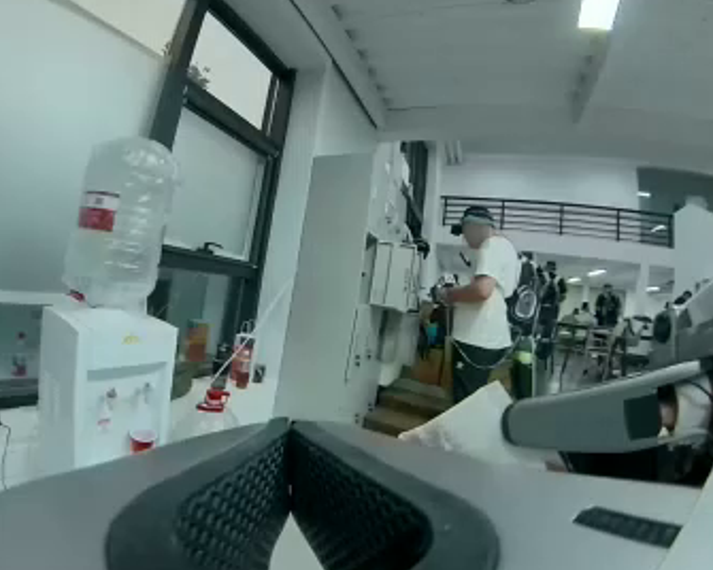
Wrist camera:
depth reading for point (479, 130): 288 centimeters
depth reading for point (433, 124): 302 centimeters
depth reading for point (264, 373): 187 centimeters
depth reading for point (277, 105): 207 centimeters
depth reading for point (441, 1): 173 centimeters
